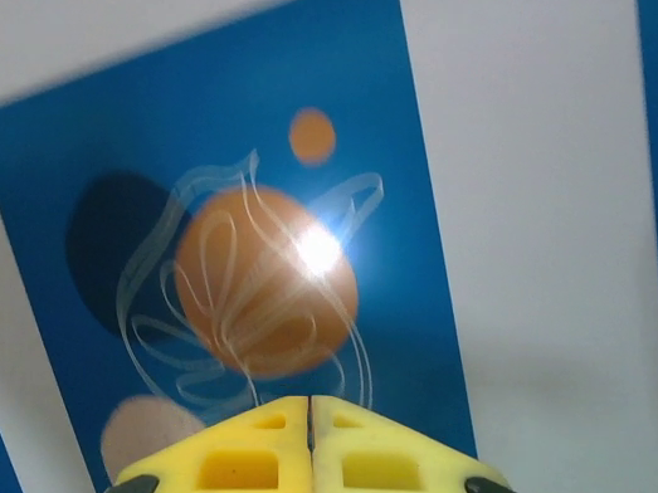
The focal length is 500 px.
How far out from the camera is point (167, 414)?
1.534ft

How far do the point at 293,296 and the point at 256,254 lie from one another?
0.146ft

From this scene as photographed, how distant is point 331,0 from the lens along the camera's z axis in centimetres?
32.4

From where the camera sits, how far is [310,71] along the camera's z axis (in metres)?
0.340

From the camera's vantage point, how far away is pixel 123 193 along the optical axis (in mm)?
416

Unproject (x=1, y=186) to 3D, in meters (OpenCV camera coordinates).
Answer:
(-0.317, -0.058, 0.461)

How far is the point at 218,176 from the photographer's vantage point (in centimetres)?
38.4

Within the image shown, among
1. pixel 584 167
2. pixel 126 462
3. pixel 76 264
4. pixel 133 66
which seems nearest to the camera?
pixel 584 167

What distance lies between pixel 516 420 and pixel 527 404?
0.016m

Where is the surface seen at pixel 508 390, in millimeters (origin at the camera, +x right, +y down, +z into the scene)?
(127, 102, 355)

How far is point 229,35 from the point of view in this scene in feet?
1.152

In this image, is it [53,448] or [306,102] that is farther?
[53,448]

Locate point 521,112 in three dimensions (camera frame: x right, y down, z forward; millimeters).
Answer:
(117, -82, 306)

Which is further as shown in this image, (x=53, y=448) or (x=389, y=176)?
(x=53, y=448)

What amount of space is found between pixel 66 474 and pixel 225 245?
1.207ft

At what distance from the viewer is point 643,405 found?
32.8 cm

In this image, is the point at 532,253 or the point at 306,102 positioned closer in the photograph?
the point at 532,253

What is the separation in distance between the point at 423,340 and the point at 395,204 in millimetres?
102

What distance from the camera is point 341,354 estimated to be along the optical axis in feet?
1.279

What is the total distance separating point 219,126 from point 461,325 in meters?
0.230

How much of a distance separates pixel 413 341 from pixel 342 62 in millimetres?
204

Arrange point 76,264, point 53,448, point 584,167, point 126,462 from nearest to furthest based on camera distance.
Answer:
point 584,167, point 76,264, point 126,462, point 53,448

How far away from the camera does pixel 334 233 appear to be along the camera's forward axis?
0.365 metres
